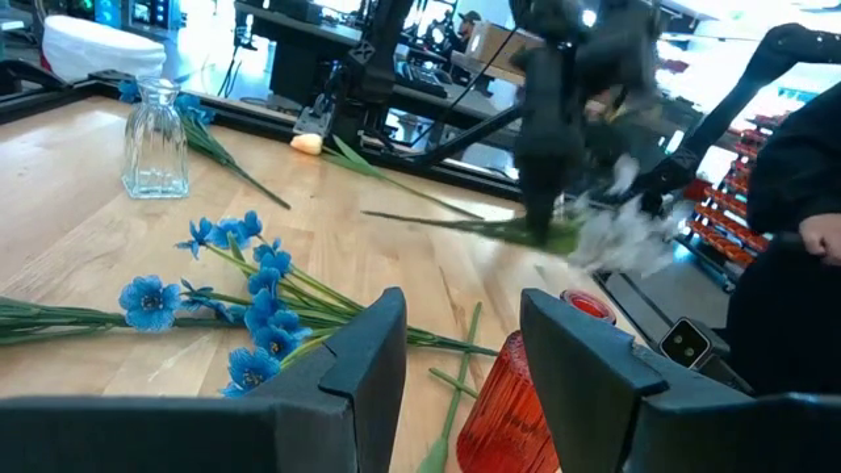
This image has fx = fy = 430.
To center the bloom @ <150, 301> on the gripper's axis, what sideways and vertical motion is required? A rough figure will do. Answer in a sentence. It's 0.19 meters to the left and 0.07 meters down in the gripper's frame.
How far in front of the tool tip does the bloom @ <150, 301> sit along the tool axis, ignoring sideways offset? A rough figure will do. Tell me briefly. 0.14 meters ahead.
